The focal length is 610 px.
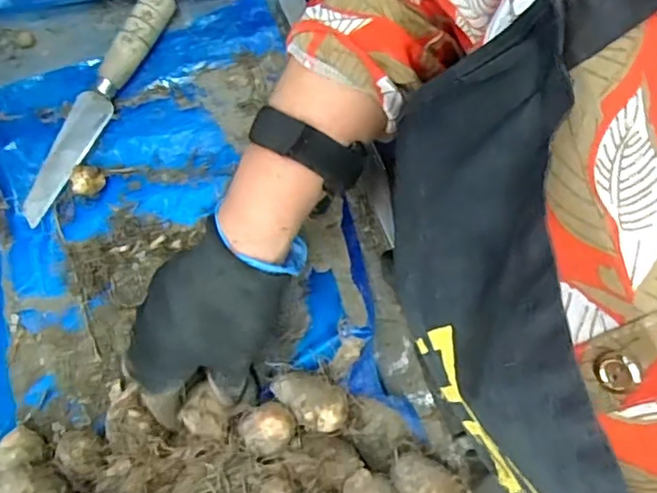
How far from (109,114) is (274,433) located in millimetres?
277

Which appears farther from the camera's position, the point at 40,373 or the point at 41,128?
the point at 41,128

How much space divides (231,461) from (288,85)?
0.237m

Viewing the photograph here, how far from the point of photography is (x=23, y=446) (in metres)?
0.403

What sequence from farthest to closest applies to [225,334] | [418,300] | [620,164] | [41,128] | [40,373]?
[41,128] → [40,373] → [225,334] → [418,300] → [620,164]

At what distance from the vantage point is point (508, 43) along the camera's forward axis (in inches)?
7.82

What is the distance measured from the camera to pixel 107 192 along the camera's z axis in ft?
1.520

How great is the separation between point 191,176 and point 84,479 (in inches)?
8.88

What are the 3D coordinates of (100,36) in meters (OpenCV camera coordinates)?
(-0.192, -0.176, 0.510)

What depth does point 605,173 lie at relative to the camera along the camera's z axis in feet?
0.575

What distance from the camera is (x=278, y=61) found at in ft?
1.597

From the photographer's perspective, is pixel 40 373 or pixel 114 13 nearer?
pixel 40 373

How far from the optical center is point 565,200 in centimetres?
18.5

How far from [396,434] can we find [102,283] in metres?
0.237

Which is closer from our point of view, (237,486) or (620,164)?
(620,164)

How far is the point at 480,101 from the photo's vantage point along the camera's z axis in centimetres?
20.8

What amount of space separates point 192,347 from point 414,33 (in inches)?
8.42

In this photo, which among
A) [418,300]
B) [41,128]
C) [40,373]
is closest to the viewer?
[418,300]

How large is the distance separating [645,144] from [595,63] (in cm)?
2.7

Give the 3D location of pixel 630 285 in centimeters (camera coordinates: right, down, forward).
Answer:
(8.5, 1.1, 17.5)

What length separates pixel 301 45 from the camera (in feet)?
1.097

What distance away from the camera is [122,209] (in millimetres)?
462

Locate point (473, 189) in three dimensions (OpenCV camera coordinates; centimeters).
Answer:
(4.9, -2.0, 21.0)
